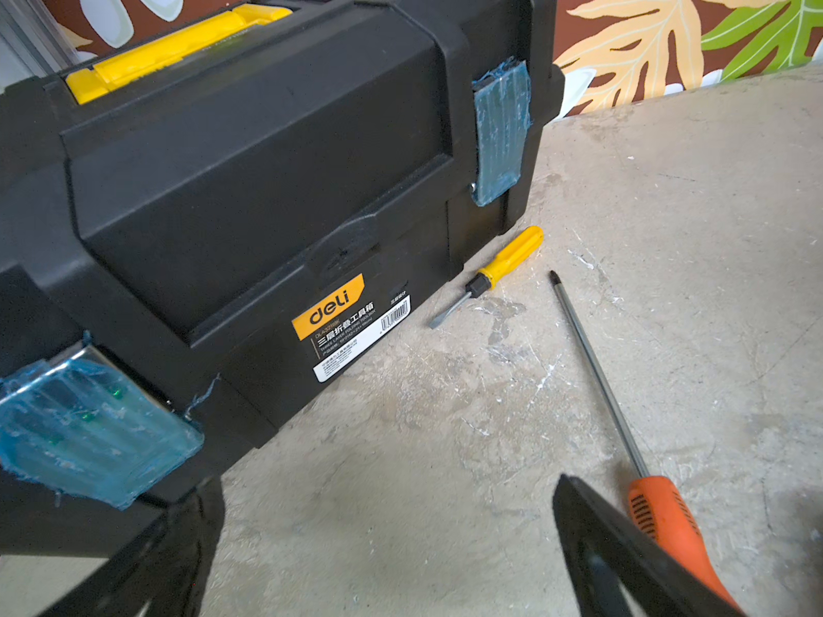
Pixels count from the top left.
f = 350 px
**Question:** From what the wrist cam shows, up or down to be dead-on the black toolbox at (250, 187)?
**Answer:** up

**Question:** you're the gripper. is the orange-handled screwdriver at (672, 529) less than 250mm from your fingertips?
**Answer:** Yes.

**Question:** For the next grasp on the small yellow screwdriver at (506, 267), shift left or shift right?
**Answer:** right

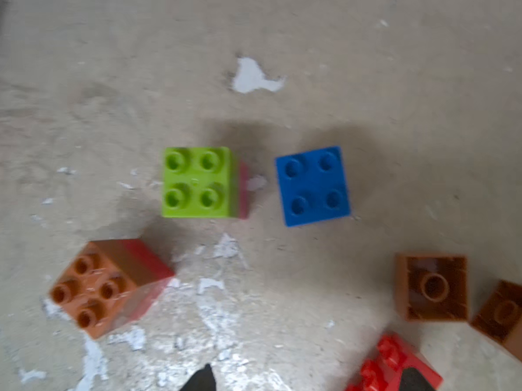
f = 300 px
**Question:** From what the wrist cam shows, up or down to be dead-on the blue cube at (313, 186)?
**Answer:** up

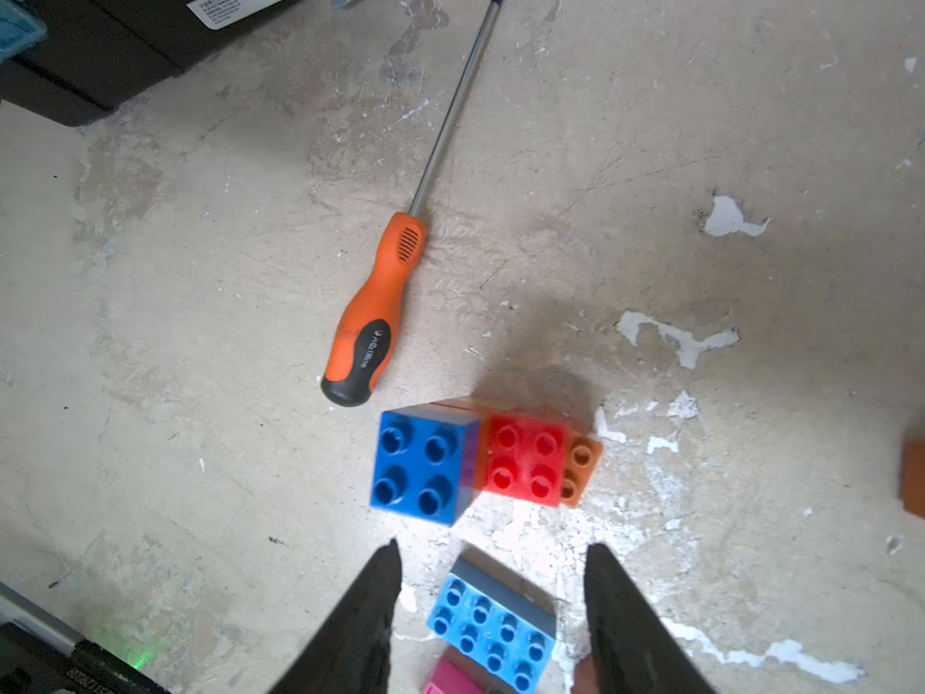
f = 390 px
**Question:** From what the wrist cam shows, up or down to be dead-on the light blue brick at (491, 631)?
**Answer:** down

